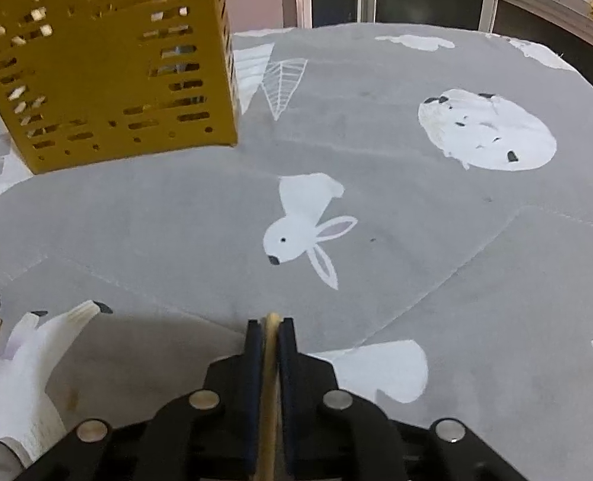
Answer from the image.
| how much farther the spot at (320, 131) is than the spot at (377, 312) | 7.1cm. |
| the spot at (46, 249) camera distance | 16.1cm. |
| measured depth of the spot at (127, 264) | 15.6cm. |
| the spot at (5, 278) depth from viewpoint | 14.9cm. |
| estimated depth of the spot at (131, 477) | 5.9cm. |
